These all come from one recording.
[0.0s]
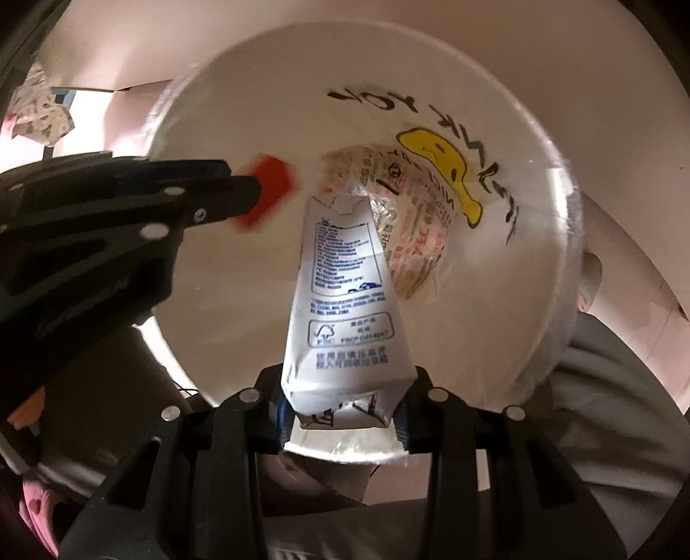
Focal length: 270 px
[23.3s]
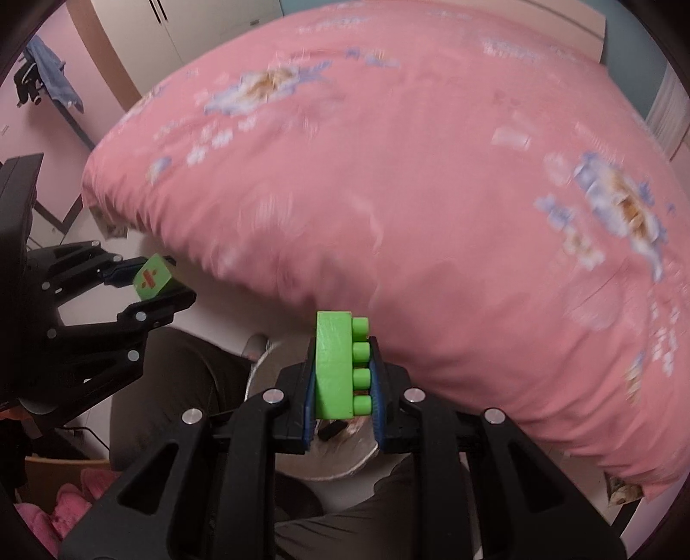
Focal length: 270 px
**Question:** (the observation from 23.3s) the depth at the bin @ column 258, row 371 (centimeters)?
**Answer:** 42.9 centimetres

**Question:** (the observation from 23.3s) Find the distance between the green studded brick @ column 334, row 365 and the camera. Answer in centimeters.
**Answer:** 9.8 centimetres

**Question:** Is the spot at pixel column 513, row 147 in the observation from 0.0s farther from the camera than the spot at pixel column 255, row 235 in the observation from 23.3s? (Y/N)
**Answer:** N

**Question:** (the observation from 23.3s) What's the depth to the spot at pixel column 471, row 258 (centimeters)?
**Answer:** 15.7 centimetres

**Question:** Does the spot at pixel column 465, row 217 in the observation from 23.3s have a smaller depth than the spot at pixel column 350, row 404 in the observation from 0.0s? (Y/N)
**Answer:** N

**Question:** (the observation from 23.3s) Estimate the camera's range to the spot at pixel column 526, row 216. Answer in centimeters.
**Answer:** 16.6 centimetres

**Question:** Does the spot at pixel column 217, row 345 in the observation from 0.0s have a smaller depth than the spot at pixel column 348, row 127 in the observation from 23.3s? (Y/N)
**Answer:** Y

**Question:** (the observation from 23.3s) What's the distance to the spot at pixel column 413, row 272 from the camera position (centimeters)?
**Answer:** 16.3 centimetres

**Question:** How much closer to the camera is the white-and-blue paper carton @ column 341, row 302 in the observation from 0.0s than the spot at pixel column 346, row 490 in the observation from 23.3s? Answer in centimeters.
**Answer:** 46.0 centimetres

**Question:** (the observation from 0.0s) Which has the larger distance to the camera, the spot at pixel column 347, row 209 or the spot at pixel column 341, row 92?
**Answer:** the spot at pixel column 341, row 92

